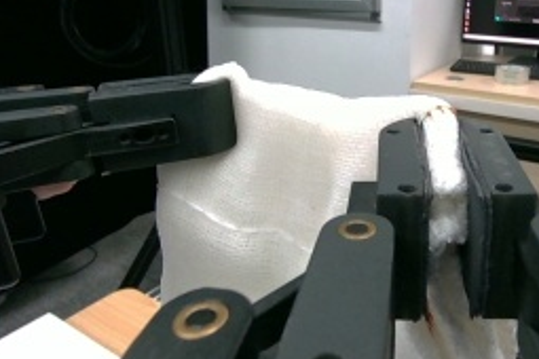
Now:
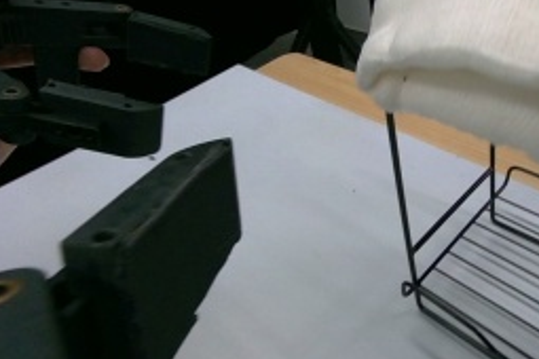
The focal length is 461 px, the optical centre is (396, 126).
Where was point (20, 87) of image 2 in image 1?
moved
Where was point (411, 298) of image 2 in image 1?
out of view
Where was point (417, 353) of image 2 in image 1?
out of view
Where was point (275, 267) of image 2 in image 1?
out of view
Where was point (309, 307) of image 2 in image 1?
out of view
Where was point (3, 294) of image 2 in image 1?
on the gripper
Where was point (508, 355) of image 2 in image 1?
out of view
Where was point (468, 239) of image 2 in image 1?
out of view
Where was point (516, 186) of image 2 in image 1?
out of view
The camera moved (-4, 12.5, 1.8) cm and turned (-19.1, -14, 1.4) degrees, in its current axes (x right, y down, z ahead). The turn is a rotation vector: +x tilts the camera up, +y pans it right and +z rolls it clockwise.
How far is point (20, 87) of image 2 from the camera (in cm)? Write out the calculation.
In image 1: it moved, so can't triangulate
Estimated depth ≈ 16.4 cm
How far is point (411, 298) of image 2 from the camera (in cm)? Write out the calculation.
In image 1: out of view, so can't triangulate
Estimated depth ≈ 35.3 cm
